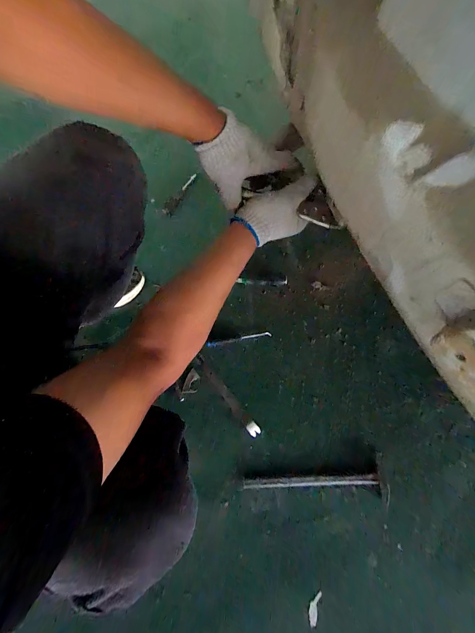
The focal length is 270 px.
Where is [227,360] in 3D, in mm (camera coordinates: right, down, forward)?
(-26, 111, 670)

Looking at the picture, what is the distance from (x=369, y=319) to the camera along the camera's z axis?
66.9cm

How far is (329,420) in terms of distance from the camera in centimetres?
62.2

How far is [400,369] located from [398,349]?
5.0 centimetres

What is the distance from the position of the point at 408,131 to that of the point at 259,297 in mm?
530

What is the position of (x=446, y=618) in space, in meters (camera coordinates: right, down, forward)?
(0.362, 0.523, 0.464)

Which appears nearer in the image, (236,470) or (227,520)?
(227,520)

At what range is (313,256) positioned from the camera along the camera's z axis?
705 millimetres

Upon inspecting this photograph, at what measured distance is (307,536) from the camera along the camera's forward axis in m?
0.54

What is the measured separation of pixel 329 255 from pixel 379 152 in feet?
1.69

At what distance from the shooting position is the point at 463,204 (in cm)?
17.0

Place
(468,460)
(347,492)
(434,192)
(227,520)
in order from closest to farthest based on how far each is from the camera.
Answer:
(434,192) → (227,520) → (468,460) → (347,492)

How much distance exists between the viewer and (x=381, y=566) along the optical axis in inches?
20.79

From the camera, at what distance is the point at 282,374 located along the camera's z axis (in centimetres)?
66.4

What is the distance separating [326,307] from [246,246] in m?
0.36

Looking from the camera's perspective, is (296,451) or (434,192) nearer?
(434,192)

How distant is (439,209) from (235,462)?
589 millimetres

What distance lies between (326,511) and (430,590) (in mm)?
203

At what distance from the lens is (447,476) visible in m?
0.57

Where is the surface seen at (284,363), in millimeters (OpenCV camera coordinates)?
(118, 116, 669)

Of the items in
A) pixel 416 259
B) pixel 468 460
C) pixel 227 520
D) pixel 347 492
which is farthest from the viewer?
pixel 347 492

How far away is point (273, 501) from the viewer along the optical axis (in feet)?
1.99

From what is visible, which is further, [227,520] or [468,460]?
[468,460]
